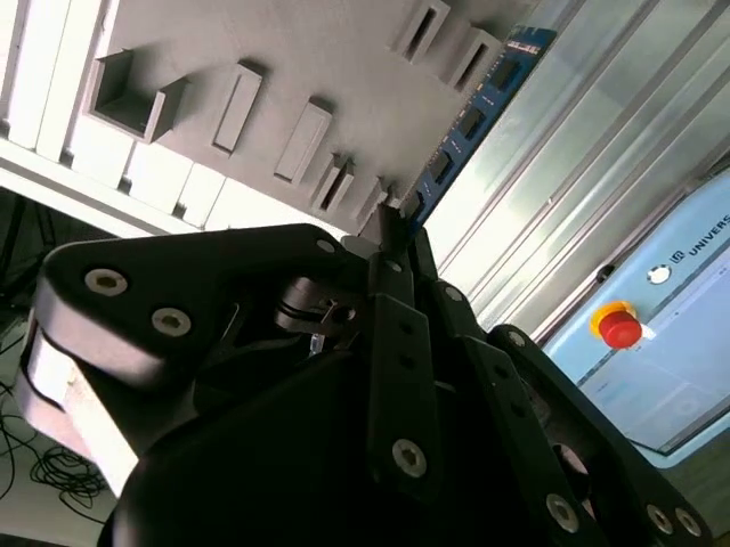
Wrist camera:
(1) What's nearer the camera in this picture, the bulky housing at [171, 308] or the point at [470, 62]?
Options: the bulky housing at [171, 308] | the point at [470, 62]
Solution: the bulky housing at [171, 308]
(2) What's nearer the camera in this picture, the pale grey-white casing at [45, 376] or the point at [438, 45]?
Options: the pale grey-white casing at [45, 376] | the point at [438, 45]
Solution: the pale grey-white casing at [45, 376]
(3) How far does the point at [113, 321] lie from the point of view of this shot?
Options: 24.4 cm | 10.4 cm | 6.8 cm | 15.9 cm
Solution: 6.8 cm
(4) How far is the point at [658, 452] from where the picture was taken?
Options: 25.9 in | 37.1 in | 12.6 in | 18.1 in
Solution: 18.1 in
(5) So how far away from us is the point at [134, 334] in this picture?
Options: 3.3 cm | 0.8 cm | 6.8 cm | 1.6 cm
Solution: 6.8 cm
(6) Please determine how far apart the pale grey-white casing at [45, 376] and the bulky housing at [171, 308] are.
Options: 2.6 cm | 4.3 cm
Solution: 2.6 cm
